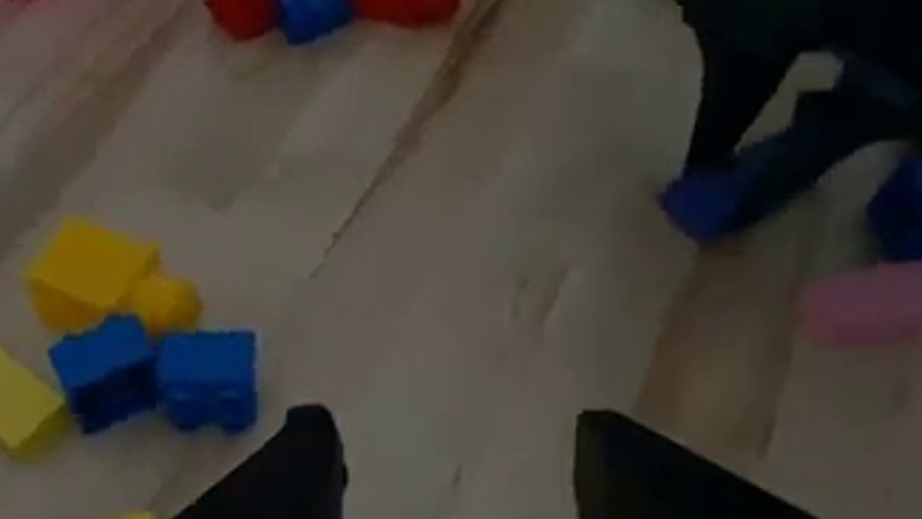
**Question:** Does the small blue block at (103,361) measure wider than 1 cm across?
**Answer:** yes

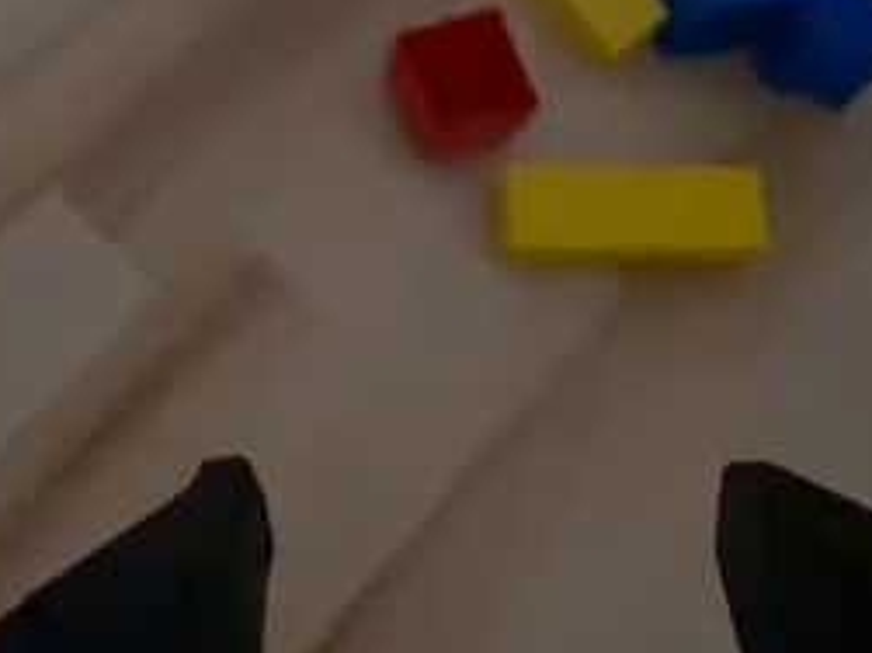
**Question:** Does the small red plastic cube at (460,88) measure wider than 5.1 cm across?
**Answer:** no

